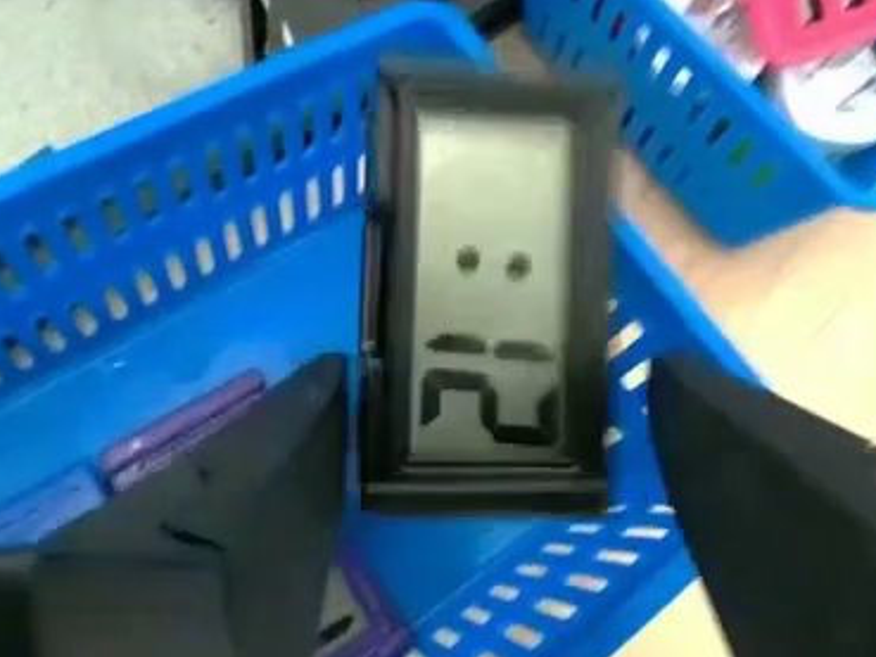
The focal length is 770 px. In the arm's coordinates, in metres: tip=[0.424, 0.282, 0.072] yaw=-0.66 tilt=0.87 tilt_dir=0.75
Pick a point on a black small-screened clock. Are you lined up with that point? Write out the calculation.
Black small-screened clock: at (480, 319)
Where the gripper would land if lowered straight down: (495, 377)
Gap right in the image ≈ -0.005 m
Gap up in the image ≈ 0.002 m
Image right, in the arm's axes = (cos(yaw), sin(yaw)) = (cos(-0.66), sin(-0.66)) = (0.790, -0.613)
Image up, in the arm's axes = (-sin(yaw), cos(yaw)) = (0.613, 0.790)
Move = gap right * image right + gap up * image up = -0.005 * (0.790, -0.613) + 0.002 * (0.613, 0.790) = (-0.003, 0.005) m
Target = tip + move = (0.424, 0.282) + (-0.003, 0.005) = (0.421, 0.287) m
Distance to move = sqrt((-0.003)^2 + 0.005^2) = 0.006 m
Lined up (within 0.02 m)? 0.006 < 0.02, so yes
